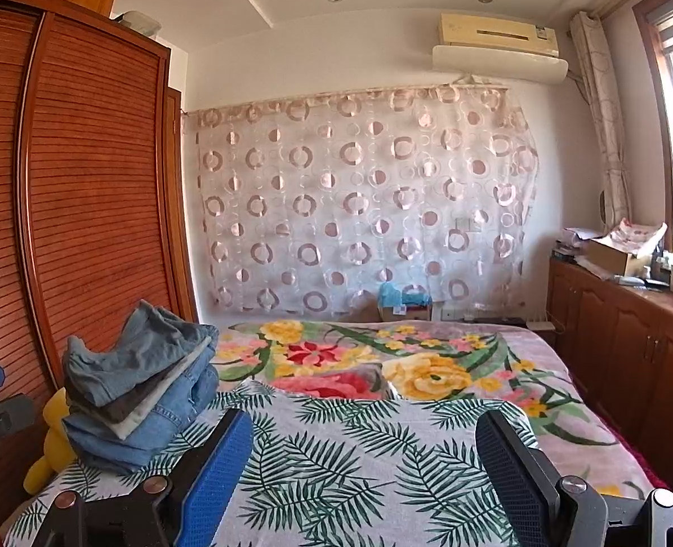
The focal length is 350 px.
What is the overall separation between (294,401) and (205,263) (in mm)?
2134

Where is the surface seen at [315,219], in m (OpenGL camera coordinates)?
(-0.140, 0.353, -2.262)

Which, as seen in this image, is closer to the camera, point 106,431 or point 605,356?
point 106,431

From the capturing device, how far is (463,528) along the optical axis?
0.264m

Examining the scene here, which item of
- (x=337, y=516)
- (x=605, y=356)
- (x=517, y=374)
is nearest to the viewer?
(x=337, y=516)

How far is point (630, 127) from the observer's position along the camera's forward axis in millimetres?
1412

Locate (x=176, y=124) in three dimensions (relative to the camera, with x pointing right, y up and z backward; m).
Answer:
(-1.002, 0.958, -1.896)

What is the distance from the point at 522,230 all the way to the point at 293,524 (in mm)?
2220

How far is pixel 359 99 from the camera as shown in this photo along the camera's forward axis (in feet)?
6.785

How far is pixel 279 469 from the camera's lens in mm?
380

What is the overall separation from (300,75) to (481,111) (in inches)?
47.46

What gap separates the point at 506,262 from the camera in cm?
209.2

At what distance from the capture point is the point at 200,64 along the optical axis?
7.170 feet

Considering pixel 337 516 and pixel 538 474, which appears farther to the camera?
pixel 337 516

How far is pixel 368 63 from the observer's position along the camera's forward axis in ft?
6.639

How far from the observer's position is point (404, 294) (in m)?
2.216

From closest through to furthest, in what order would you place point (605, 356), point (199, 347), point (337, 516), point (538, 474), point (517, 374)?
point (538, 474), point (337, 516), point (199, 347), point (517, 374), point (605, 356)

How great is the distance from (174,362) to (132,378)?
0.087 meters

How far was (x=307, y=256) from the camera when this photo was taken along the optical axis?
2315 millimetres

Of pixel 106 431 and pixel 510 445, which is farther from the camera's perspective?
pixel 106 431

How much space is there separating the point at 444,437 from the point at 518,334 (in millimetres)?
1180

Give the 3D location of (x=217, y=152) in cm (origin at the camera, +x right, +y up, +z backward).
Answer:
(-83.6, 86.9, -227.2)

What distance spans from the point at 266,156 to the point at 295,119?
1.034ft
